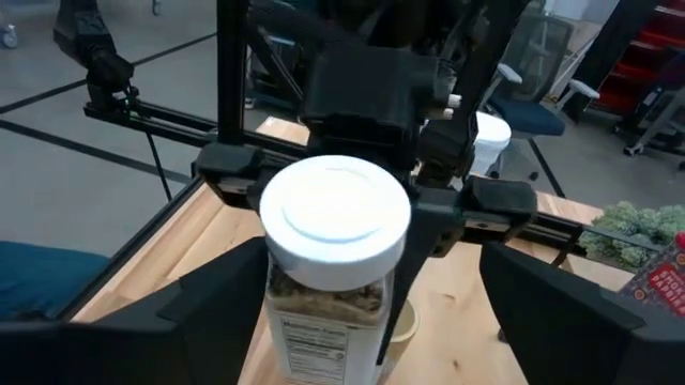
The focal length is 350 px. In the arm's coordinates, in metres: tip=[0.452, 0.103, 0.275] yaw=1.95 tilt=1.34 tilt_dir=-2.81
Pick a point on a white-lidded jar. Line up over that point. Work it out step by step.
White-lidded jar: at (334, 203)
Spot straight below the gripper: (377, 253)
Error right in the image ≈ -0.016 m
Error up in the image ≈ 0.003 m
Image right, in the arm's axes = (cos(yaw), sin(yaw)) = (cos(1.95), sin(1.95)) = (-0.370, 0.929)
Image up, in the arm's axes = (-sin(yaw), cos(yaw)) = (-0.929, -0.370)
Move = error right × image right + error up × image up = -0.016 × (-0.370, 0.929) + 0.003 × (-0.929, -0.370) = (0.003, -0.016) m
New position = tip + move = (0.452, 0.103) + (0.003, -0.016) = (0.455, 0.087) m
Distance to move = √(0.003² + (-0.016)²) = 0.016 m
Lined up before the move (within 0.02 m)? 0.016 < 0.02, so yes
